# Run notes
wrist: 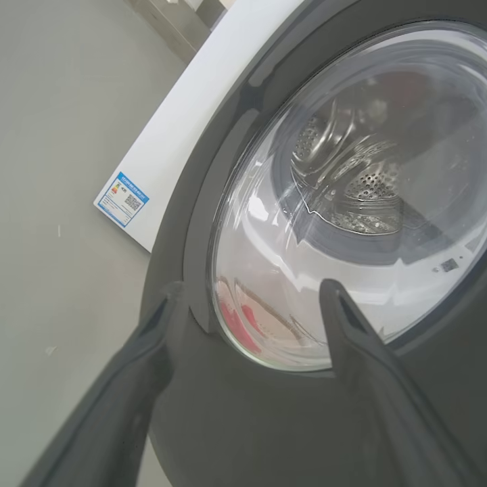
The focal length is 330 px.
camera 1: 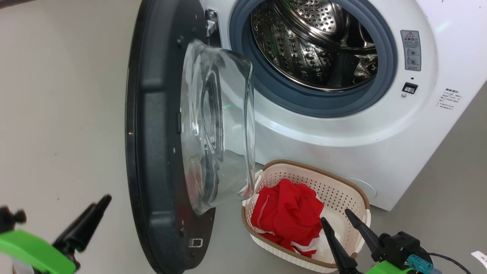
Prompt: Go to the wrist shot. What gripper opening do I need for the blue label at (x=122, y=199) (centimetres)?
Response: 7.6

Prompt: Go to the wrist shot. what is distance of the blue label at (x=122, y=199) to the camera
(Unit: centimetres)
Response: 66.4

